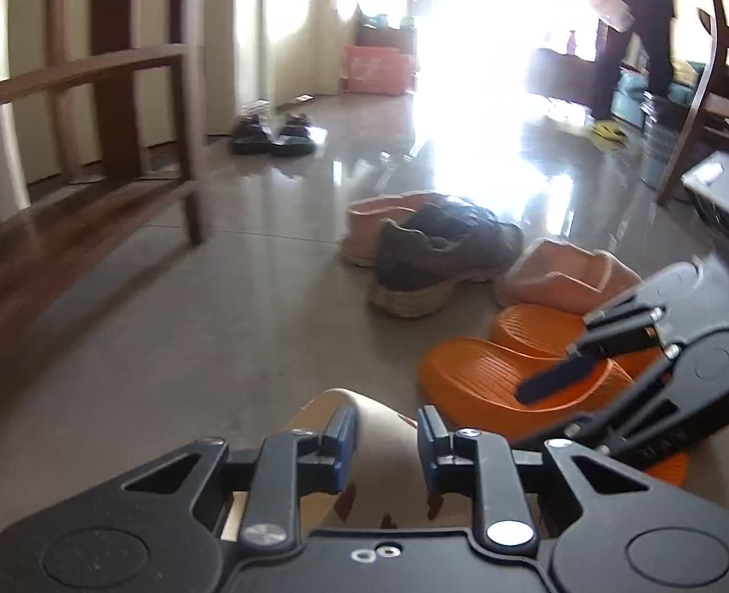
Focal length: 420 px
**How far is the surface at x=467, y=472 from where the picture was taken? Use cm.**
roughly 9.0 cm

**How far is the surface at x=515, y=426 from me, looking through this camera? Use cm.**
roughly 29.6 cm

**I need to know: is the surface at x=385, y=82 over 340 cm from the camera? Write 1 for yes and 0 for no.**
0

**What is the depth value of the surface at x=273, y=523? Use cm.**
roughly 6.2 cm

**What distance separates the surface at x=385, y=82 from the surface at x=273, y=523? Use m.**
roughly 2.375 m

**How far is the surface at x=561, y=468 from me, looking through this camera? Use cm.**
roughly 7.3 cm

